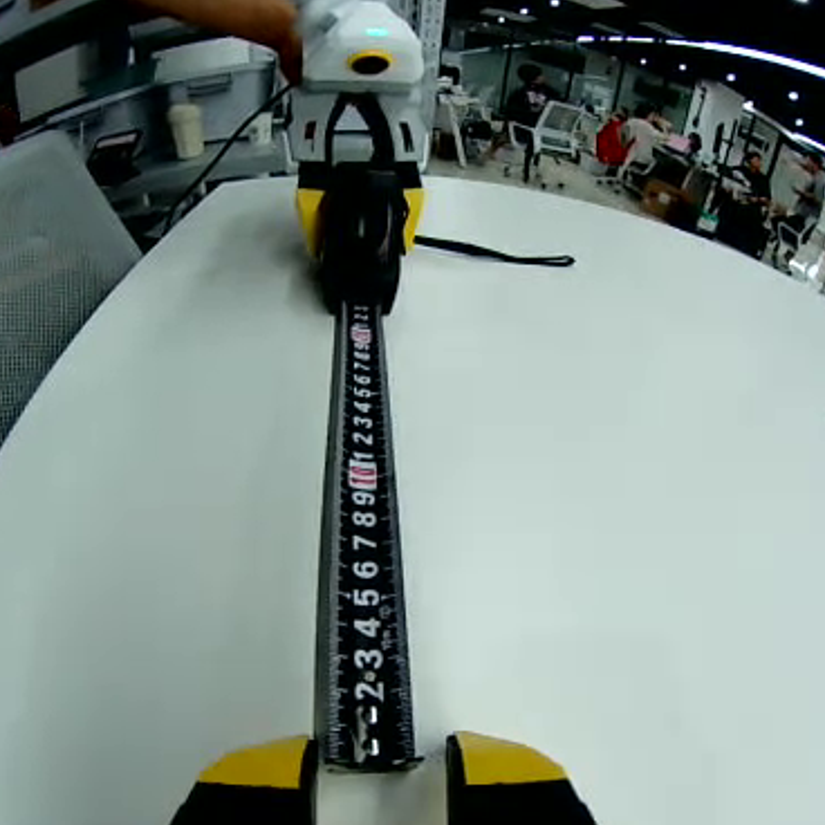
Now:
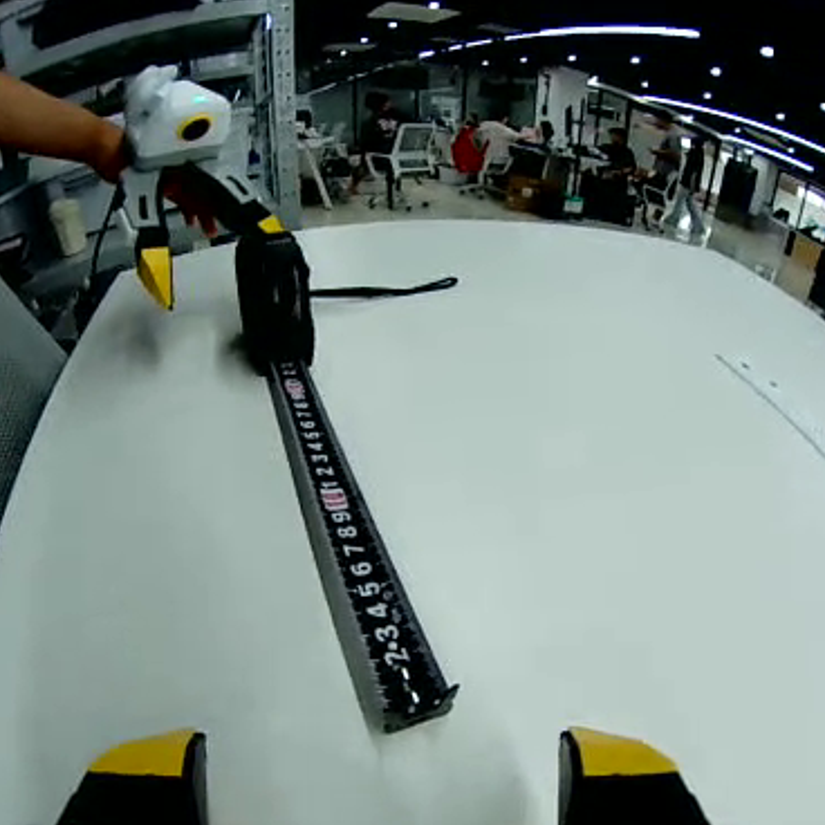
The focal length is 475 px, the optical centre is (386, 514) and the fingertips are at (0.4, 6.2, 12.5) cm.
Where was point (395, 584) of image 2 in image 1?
[398, 599]
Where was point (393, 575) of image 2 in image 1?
[398, 587]
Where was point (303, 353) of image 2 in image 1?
[382, 298]
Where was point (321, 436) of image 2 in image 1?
[373, 395]
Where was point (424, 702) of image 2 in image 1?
[383, 761]
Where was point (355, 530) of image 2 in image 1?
[374, 519]
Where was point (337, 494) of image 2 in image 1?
[368, 469]
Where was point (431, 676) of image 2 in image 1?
[401, 730]
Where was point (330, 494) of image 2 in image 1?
[360, 468]
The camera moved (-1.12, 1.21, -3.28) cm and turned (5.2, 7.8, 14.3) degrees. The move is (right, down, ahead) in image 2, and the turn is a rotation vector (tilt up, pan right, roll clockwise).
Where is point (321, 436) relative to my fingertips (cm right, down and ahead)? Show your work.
Same point in image 1: (373, 395)
Lens distortion: small
Corrected for the turn = (373, 395) rotated by (-5.2, -7.8, -14.3) degrees = (285, 453)
Disparity in x = 285 − 321 = -36 px
Pixels from centre = 285 − 386 = -101 px
Depth = (focal length × move right − pixels from centre × move ahead) / disparity = (475 × (-1.12) − (-101) × (-3.28)) / (-36) = (-532 − 331.28) / (-36) = -863.28 / (-36) = 24.0 cm
Right of the camera = (x − centre x) × depth / focal length = (321 − 386) × 24.0 / 475 = -3.3 cm
Down from the camera = (y − centre y) × depth / focal length = (436 − 514) × 24.0 / 475 = -3.9 cm
From the fingertips = (right, down, depth) − fingertips = (-3.3, -3.9, 24.0) − (0.4, 6.2, 12.5) = (-3.7, -10.1, 11.5) cm
Between the fingers? no
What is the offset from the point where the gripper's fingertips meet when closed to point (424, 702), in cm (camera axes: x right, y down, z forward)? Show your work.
Same point in image 1: (383, 761)
Lens distortion: large, but it has little effect on this depth
Corrected for the turn = (383, 761) rotated by (-5.2, -7.8, -14.3) degrees = (387, 819)
Disparity in y = 819 − 702 = 117 px
Pixels from centre = 819 − 514 = 305 px
Depth = (focal length × move down − pixels from centre × move ahead) / disparity = (475 × 1.21 − 305 × (-3.28)) / 117 = (574.75 − (-1000.4)) / 117 = 1575.15 / 117 = 13.5 cm
Right of the camera ≈ 1.1 cm
Down from the camera ≈ 5.7 cm
From the fingertips = (right, down, depth) − fingertips = (1.1, 5.7, 13.5) − (0.4, 6.2, 12.5) = (0.7, -0.5, 1.0) cm
Between the fingers? maybe
